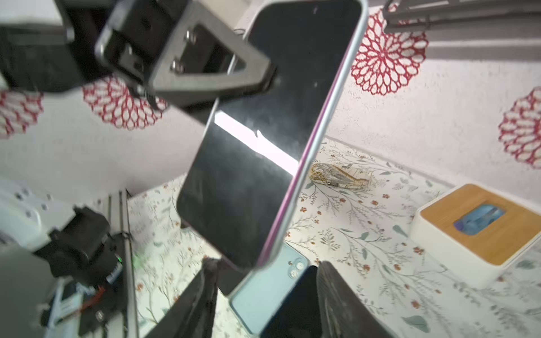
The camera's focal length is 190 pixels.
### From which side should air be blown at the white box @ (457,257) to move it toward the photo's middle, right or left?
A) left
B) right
B)

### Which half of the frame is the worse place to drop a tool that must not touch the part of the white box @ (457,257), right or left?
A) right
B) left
A)

